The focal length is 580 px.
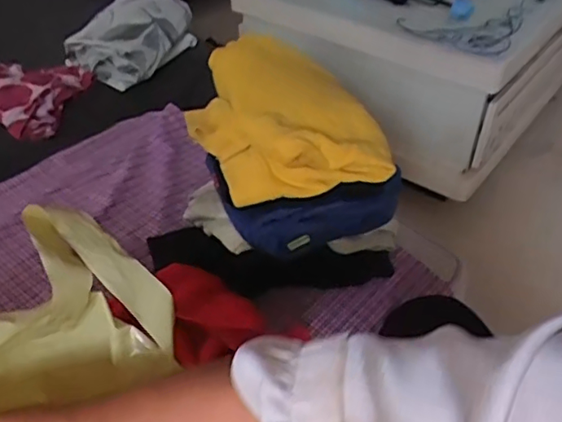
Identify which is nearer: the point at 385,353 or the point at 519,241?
the point at 385,353

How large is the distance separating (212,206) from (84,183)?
0.29m

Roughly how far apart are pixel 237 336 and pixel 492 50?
0.88 meters

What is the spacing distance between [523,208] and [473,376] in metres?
1.38

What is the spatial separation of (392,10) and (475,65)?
1.114 feet

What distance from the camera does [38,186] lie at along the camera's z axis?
85.1 cm

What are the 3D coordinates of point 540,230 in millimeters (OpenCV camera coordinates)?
(697, 54, 1555)

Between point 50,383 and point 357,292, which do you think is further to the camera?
point 357,292

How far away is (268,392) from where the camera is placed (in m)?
0.28

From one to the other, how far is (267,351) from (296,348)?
16 mm

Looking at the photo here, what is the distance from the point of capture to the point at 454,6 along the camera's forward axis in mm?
1318

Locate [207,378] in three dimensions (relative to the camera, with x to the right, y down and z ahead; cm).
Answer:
(-3.9, 8.8, 30.6)

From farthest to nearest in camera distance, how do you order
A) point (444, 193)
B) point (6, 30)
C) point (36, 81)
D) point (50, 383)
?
point (6, 30), point (444, 193), point (36, 81), point (50, 383)

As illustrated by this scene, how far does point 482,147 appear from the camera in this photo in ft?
4.21

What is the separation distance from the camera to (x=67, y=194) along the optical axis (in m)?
0.83

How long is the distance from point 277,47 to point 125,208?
300 mm

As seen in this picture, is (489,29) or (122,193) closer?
(122,193)

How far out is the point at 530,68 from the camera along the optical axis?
120.3 centimetres

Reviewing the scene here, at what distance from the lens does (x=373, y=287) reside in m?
0.69

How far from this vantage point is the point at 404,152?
129.6 cm

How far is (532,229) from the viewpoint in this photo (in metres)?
1.55

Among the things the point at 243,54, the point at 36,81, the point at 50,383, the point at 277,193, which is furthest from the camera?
the point at 36,81

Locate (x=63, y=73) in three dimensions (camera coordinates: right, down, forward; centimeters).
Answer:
(-41.1, -25.9, 109.2)
